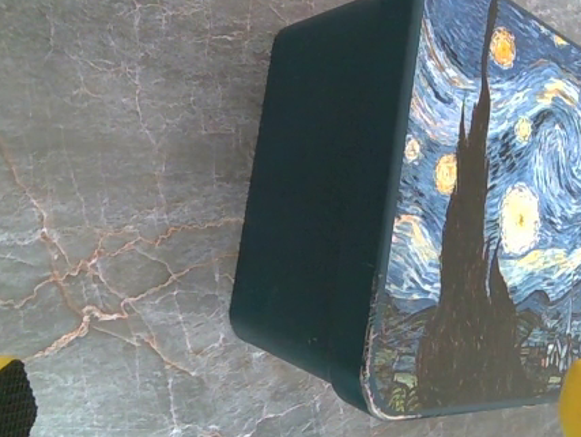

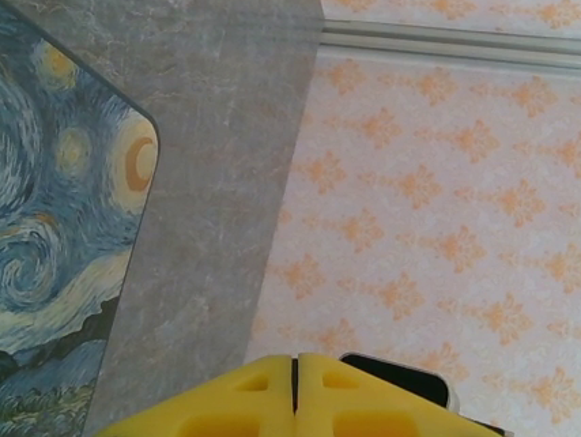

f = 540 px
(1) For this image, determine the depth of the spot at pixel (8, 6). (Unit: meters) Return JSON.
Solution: {"estimate_m": 0.119}
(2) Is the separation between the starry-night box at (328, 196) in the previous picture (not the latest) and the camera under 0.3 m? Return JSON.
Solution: {"estimate": true}
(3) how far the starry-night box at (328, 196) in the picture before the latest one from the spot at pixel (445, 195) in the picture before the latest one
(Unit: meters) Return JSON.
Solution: {"estimate_m": 0.034}
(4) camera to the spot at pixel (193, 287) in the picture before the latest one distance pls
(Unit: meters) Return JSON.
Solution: {"estimate_m": 0.189}
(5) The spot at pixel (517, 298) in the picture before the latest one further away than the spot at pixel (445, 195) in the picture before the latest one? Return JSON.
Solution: {"estimate": true}
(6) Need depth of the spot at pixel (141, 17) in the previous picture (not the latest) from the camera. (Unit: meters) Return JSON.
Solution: {"estimate_m": 0.171}
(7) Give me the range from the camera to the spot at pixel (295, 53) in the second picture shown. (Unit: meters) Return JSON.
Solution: {"estimate_m": 0.600}
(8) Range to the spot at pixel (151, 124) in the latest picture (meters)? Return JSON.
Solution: {"estimate_m": 0.189}
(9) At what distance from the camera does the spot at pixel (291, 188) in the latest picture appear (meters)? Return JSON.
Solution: {"estimate_m": 0.718}
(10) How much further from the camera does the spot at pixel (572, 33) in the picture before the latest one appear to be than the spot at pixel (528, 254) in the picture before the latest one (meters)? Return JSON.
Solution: {"estimate_m": 0.154}
